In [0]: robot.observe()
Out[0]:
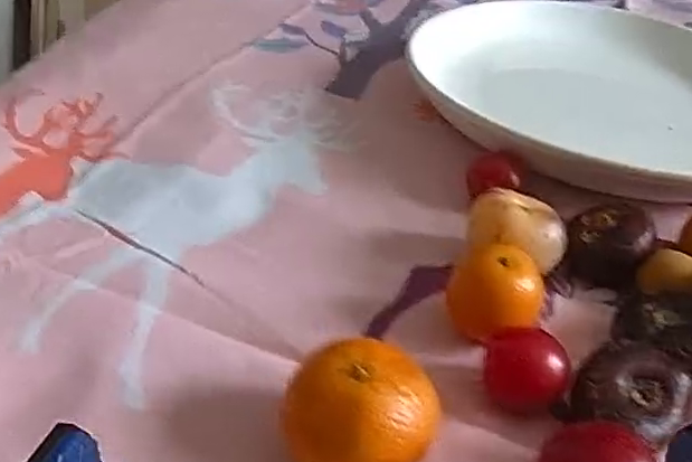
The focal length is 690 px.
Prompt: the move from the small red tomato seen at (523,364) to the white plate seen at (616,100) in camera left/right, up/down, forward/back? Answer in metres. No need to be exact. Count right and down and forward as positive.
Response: +0.11, -0.13, +0.20

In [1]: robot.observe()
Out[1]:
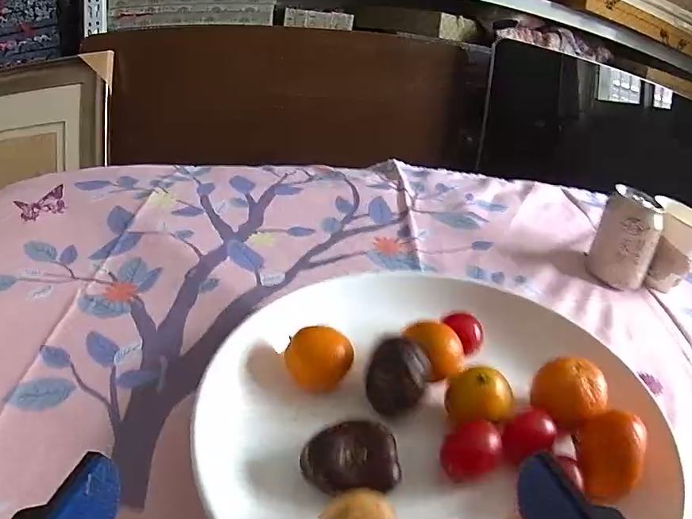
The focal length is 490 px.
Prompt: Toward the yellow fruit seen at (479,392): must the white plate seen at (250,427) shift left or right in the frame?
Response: right

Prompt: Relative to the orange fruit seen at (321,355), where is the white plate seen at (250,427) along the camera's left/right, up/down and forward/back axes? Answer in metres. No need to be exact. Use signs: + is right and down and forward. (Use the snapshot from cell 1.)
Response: -0.03, +0.03, -0.02

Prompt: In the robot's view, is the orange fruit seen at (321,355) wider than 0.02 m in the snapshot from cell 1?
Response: yes

